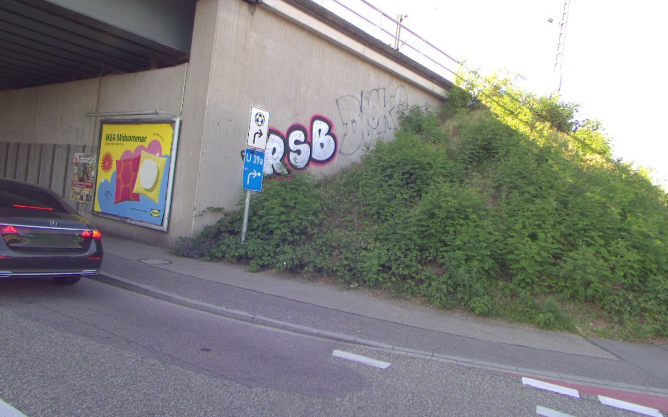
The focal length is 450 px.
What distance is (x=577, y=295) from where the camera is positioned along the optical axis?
8.31 metres

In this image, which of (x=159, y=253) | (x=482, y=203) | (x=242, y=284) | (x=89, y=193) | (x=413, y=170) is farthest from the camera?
(x=89, y=193)

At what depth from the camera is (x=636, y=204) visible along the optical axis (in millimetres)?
10314

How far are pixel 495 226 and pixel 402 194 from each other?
3.05 m

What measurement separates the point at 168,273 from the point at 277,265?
2.23 m

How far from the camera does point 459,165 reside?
480 inches

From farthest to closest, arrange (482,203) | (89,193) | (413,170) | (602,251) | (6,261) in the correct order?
(89,193) → (413,170) → (482,203) → (602,251) → (6,261)

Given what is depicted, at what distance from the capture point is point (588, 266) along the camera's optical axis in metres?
8.23

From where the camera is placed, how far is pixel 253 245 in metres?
9.62

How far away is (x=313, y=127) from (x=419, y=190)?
12.1ft

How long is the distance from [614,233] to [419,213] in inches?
150

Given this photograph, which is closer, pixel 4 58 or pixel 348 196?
pixel 348 196

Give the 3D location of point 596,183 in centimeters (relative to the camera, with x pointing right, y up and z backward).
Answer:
(645, 59, -1126)

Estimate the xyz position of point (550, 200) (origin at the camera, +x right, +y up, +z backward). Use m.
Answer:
(4.49, 0.16, -9.48)

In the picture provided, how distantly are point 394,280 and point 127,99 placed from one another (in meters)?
9.33

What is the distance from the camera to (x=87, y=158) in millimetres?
13738

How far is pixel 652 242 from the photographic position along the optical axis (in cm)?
934

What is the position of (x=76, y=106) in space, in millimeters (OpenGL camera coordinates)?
(-8361, 3197, -14460)

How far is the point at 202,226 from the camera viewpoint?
10733mm

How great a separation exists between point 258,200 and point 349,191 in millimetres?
2488

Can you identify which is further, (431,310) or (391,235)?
(391,235)

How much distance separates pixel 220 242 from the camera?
34.3 feet

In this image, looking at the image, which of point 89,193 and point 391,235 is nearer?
point 391,235
